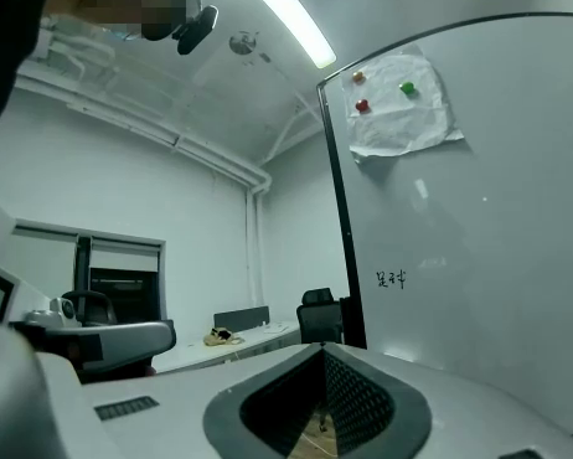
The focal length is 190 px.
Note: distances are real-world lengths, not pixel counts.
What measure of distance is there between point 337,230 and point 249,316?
158.3 centimetres

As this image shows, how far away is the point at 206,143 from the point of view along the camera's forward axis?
2.247 meters

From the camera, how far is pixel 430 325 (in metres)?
0.203

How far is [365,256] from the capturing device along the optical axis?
11.96 inches

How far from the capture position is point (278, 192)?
2968 mm

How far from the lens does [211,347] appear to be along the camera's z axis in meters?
1.455

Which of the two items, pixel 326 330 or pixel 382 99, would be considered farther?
pixel 326 330

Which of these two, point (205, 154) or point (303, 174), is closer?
point (205, 154)

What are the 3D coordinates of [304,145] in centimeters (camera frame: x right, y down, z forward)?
(25.3, -133.4, 290.9)

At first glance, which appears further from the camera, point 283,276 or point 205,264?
point 283,276

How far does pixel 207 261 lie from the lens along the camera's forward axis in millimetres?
2257

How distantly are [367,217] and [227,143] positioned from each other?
3278 millimetres

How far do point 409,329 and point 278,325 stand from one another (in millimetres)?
2309

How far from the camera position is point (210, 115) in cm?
252.4

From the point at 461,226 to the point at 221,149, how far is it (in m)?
2.690

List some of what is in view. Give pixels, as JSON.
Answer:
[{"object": "whiteboard", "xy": [524, 230]}]

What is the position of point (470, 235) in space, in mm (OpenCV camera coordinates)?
(259, -1, 190)

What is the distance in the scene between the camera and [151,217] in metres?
1.923
